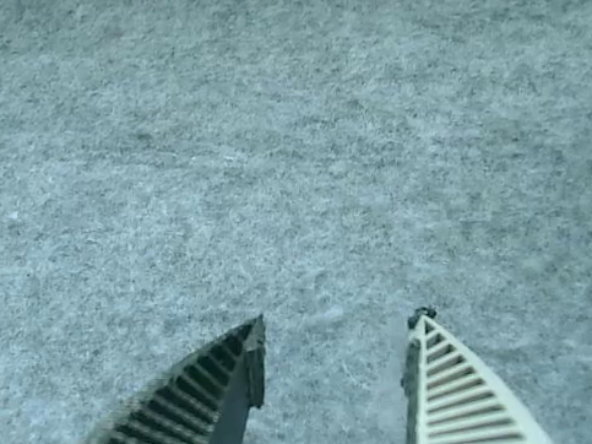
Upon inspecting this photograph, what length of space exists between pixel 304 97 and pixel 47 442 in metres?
0.15

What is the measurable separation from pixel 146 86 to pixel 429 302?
0.15m

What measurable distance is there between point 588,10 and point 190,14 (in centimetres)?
15.9

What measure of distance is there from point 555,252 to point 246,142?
0.367 feet

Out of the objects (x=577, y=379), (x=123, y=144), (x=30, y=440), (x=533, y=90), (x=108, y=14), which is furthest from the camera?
(x=108, y=14)

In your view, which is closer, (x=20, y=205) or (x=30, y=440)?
(x=30, y=440)

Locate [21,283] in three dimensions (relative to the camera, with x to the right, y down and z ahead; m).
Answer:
(-0.101, 0.023, 0.200)

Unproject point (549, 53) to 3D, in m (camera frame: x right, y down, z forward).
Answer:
(0.089, -0.059, 0.201)

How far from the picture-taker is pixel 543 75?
0.20m

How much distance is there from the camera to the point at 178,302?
18.5cm

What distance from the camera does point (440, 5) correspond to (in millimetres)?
221

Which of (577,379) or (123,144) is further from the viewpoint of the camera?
(123,144)

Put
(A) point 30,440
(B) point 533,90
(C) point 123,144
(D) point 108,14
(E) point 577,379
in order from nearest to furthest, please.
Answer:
(E) point 577,379 < (A) point 30,440 < (B) point 533,90 < (C) point 123,144 < (D) point 108,14

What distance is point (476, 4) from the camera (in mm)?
218

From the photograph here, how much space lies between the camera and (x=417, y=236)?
178 mm

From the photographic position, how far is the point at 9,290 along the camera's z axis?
20.0 cm

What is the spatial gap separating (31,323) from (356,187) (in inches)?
4.86

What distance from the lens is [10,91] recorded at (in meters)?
0.25

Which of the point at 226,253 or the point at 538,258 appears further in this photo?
the point at 226,253

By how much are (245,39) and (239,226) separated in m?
0.09

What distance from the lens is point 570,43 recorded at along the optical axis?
0.659 ft

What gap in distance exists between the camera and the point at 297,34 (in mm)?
230

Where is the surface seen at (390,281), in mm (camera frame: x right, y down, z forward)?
(30, 19, 173)
